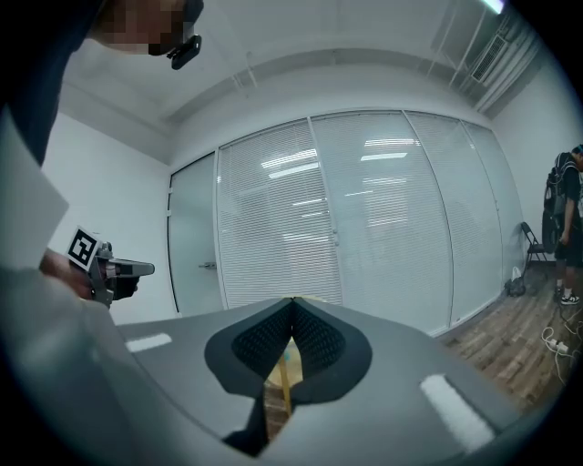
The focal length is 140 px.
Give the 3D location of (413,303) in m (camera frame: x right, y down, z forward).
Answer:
(1.058, 0.631, 0.899)

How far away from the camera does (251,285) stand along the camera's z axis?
1.239 m

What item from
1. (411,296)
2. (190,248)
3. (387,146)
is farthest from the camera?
(190,248)

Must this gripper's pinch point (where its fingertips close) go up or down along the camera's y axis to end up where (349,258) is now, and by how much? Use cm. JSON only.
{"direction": "down", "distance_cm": 16.8}

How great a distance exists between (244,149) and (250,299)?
5.275 feet

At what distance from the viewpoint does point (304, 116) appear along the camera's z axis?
1.216 metres

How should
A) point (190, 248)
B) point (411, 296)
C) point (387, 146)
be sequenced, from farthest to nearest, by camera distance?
point (190, 248), point (387, 146), point (411, 296)

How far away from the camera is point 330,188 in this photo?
1.143 meters

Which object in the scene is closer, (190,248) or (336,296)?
(336,296)

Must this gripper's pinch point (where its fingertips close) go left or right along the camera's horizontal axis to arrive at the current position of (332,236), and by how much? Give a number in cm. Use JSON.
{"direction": "right", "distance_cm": 33.9}

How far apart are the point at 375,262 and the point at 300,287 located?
66.6cm

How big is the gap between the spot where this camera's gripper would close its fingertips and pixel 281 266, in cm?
111.6

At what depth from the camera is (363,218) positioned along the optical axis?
106.2 centimetres

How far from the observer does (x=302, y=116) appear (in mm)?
1222

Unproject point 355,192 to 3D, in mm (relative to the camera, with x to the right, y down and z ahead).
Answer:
(538, -337, 1092)

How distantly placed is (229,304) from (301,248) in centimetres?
97.6

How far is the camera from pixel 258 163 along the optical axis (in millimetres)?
1319

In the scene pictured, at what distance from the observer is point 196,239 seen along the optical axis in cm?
144.1

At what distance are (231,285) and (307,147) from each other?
156.7cm

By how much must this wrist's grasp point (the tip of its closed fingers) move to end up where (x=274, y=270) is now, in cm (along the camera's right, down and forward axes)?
(-15.5, 29.5, 109.3)

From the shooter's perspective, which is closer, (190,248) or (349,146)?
(349,146)

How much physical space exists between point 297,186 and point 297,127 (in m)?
0.691

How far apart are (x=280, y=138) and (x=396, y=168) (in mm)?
1188

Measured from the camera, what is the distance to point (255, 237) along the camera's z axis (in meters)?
1.262

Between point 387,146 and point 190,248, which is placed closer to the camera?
point 387,146

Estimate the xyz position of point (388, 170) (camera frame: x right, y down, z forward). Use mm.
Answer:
(863, -554, 1035)

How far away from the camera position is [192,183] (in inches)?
59.70
